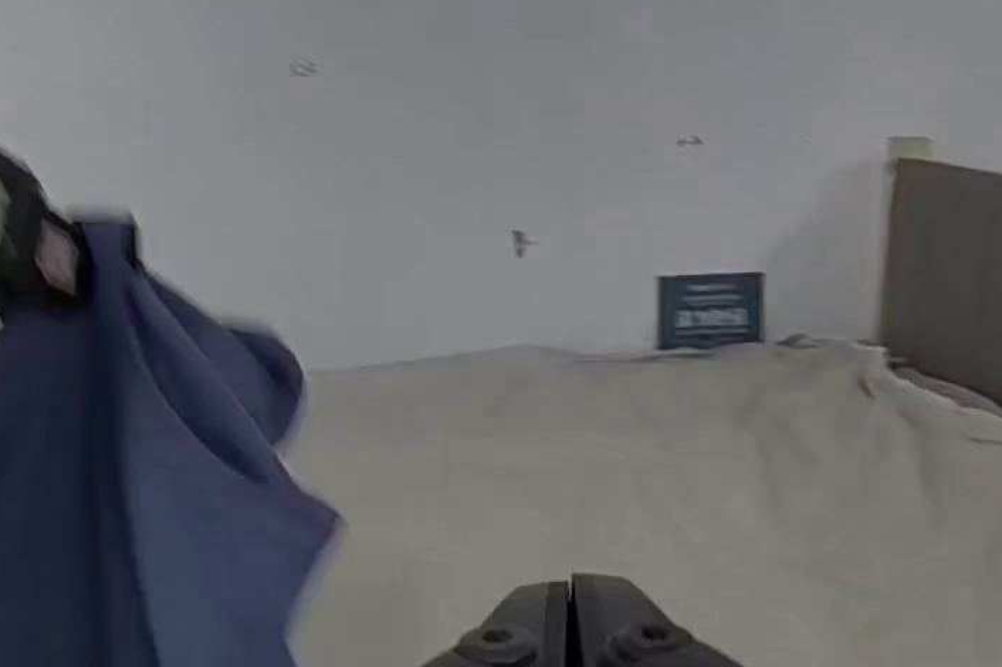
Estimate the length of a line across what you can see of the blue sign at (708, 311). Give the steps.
Real span: about 17.3 cm
Edge pixels: (659, 313), (763, 309)
Apparent span = sqrt((763 - 659)^2 + (313 - 309)^2) = 104 px
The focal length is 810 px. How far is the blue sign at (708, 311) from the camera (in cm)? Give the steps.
Depth = focal length * real span / apparent span = 810 * 17.3 / 104 = 134.7 cm
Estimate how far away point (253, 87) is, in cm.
118.1
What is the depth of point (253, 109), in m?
1.186
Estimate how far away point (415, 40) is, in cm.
119.3
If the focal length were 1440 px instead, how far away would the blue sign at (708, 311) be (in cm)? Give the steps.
Depth = focal length * real span / apparent span = 1440 * 17.3 / 104 = 239.5 cm
